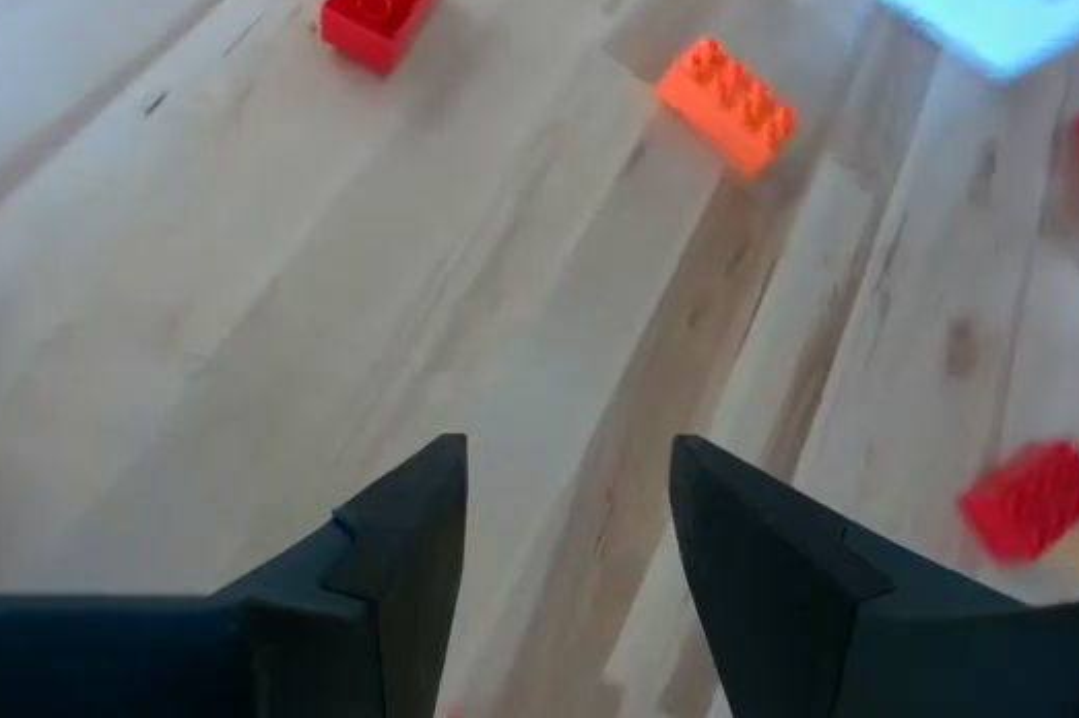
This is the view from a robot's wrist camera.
**Interpolating halfway from the orange block seen at [708, 87] toward the red block seen at [1030, 500], is the new point to the left or right of where you started?**
Right

**With y measured downward from the top of the image, whose center has the lower y number, the orange block seen at [708, 87] or the red block seen at [1030, 500]?**
The orange block

**Suppose the orange block seen at [708, 87] and the red block seen at [1030, 500] swapped spots. In the image, which side of the red block seen at [1030, 500] would the orange block seen at [708, 87] then be on: right or left?**
Right

